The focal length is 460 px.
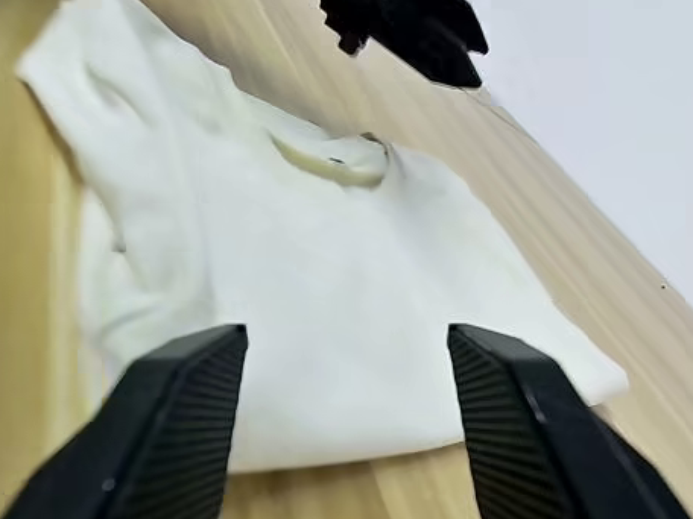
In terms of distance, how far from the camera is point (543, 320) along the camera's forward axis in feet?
1.085

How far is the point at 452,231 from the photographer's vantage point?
0.347m

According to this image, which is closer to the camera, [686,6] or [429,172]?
[429,172]

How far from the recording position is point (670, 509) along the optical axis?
59mm

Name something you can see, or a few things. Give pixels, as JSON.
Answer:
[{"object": "folded T-shirt", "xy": [312, 278]}]

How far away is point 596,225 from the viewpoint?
0.653m

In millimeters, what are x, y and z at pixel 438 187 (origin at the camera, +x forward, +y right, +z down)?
(375, 71, -55)

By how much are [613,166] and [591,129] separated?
0.222ft

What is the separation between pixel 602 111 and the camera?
2.393 ft

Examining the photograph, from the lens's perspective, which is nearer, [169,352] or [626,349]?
[169,352]

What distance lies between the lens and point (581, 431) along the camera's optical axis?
0.063m

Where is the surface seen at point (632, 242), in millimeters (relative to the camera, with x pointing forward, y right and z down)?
(668, 385, -21)

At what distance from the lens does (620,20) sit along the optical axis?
72.9 cm

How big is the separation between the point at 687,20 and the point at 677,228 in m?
0.277

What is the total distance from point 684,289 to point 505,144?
0.291 m

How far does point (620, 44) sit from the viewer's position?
0.726 m

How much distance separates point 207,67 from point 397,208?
15.8 centimetres
